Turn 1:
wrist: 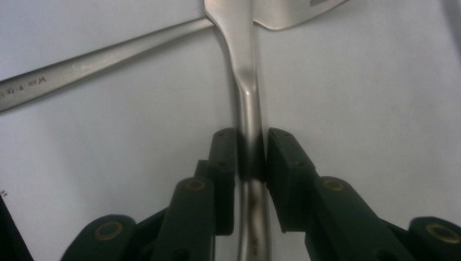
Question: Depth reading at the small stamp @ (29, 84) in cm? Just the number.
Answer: 10.7

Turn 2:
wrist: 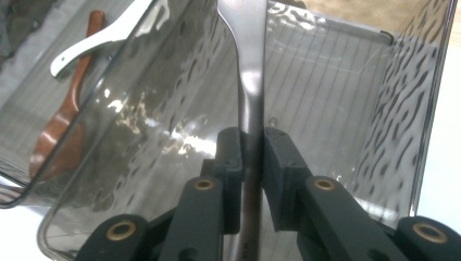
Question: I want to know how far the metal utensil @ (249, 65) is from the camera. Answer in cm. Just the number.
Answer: 8.9

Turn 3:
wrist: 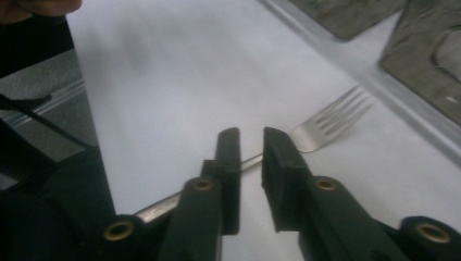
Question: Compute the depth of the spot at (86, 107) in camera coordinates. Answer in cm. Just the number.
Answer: 113.7

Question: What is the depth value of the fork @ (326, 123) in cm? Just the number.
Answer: 18.1

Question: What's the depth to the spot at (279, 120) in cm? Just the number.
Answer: 19.2

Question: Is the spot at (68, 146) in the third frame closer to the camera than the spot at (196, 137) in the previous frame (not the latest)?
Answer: no

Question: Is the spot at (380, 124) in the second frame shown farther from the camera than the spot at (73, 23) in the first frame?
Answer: yes

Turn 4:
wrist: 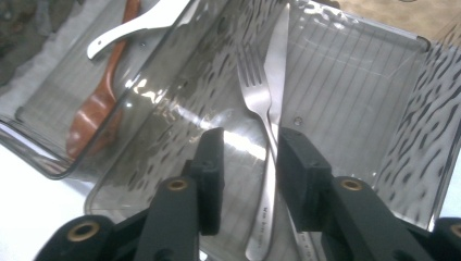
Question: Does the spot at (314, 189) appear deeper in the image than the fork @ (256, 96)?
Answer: no

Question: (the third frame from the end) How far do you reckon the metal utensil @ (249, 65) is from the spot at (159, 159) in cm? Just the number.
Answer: 13.6

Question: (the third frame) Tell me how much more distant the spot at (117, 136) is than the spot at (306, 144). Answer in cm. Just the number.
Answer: 3.5

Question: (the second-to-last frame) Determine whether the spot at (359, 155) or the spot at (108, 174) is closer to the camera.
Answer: spot at (359, 155)

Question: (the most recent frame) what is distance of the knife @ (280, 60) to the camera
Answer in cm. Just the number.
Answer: 22.4

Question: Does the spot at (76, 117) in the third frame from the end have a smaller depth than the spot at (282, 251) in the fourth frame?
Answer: yes

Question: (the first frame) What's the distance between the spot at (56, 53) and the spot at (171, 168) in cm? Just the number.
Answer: 7.5

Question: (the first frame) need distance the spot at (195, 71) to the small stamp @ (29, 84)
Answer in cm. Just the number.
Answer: 7.6

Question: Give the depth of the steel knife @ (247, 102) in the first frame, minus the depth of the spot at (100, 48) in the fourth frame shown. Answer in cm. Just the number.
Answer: -14.1

